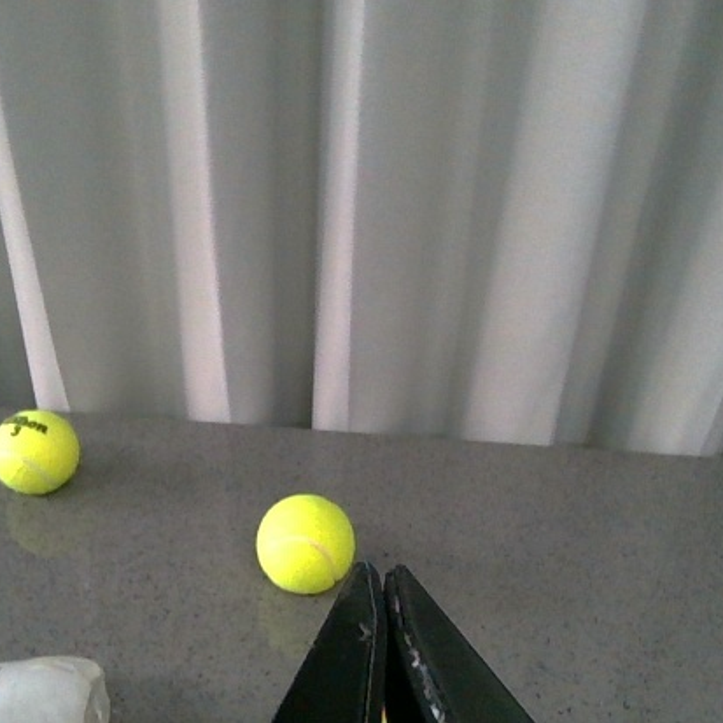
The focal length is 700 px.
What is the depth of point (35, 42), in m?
0.530
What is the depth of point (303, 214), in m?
0.608
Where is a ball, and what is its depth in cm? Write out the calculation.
Location: (305, 536)
Edge pixels: (305, 494), (305, 594)
Apparent span = 594 − 494 = 100 px
Real span ≈ 6.7 cm
Distance from the camera = focal length × real span ÷ apparent span = 700 × 6.7 ÷ 100 = 46.9 cm
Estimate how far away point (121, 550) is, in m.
0.521
